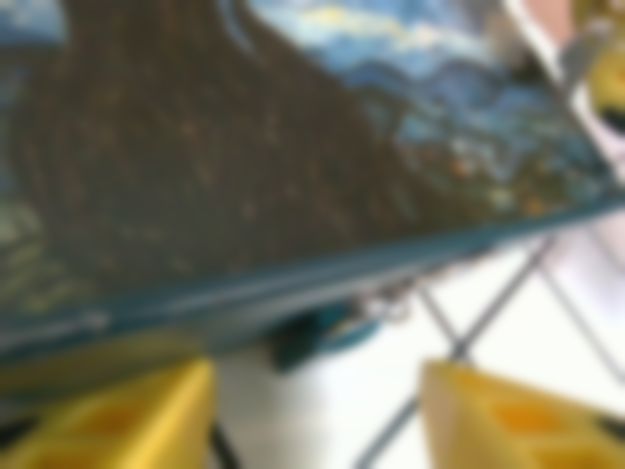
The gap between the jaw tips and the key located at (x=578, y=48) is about 0.11 m.
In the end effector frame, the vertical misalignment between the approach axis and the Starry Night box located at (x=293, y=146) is 0.06 m up.
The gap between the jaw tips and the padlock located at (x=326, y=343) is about 0.01 m.
